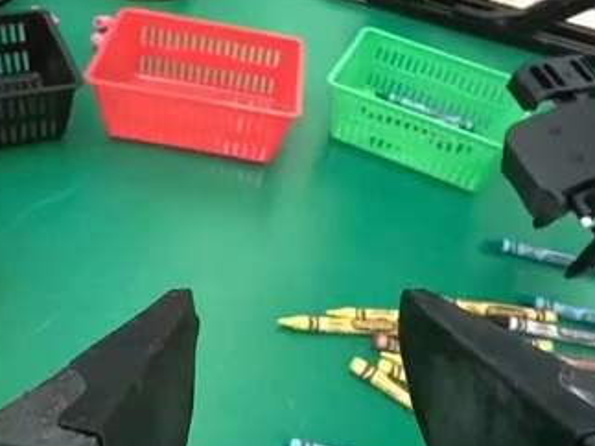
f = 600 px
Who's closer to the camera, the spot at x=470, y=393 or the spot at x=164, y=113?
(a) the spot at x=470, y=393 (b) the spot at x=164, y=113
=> a
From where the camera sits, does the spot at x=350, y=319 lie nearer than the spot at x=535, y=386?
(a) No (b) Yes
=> a
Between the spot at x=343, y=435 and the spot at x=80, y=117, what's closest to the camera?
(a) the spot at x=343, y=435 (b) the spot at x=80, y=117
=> a
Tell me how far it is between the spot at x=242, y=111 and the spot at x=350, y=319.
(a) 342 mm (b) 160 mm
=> b
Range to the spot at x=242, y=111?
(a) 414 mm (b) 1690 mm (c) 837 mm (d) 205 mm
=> a
